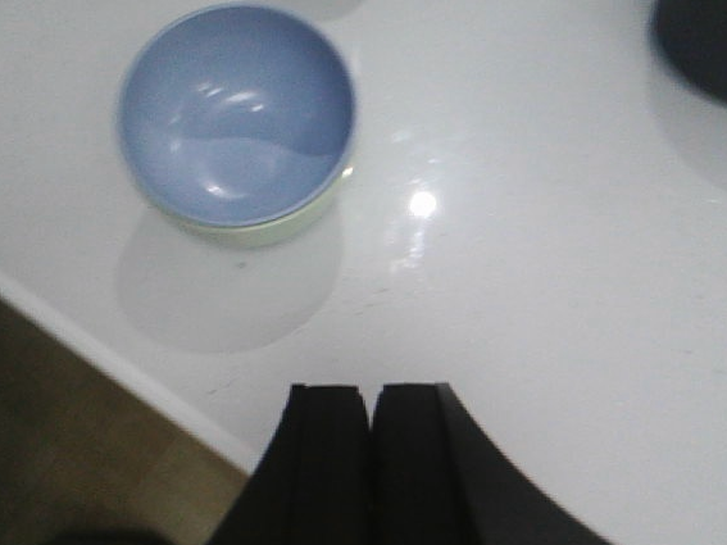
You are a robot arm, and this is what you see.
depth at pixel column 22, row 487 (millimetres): 1051
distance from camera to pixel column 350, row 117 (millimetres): 365
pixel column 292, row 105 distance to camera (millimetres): 409
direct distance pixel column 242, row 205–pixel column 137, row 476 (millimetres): 819
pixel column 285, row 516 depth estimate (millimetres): 83
